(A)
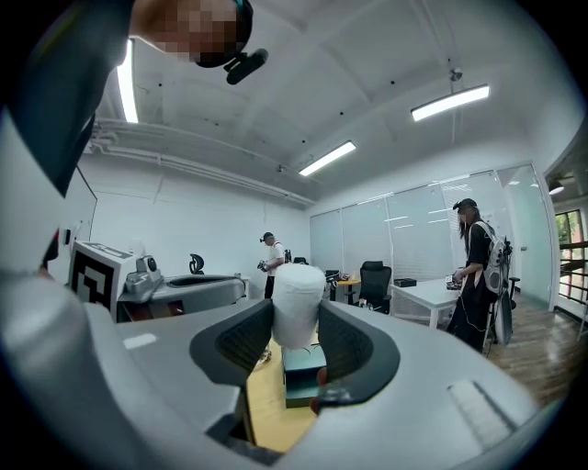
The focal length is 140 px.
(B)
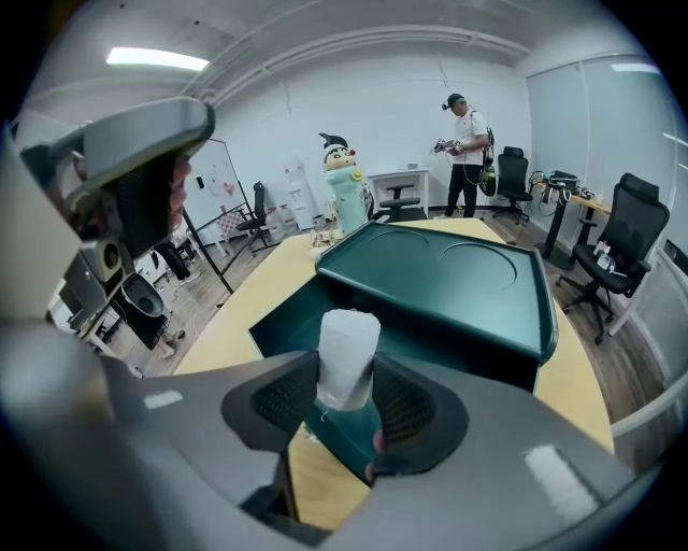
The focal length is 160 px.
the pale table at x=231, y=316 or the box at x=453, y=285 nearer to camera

the box

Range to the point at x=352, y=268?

0.18 metres

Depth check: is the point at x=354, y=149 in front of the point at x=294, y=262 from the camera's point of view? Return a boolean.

false

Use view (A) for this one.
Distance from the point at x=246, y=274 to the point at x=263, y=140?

2.93 metres

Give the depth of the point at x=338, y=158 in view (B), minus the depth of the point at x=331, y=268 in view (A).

-2.99 metres

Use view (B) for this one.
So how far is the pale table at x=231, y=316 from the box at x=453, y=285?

0.35 metres

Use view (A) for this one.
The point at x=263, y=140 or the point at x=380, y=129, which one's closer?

the point at x=380, y=129

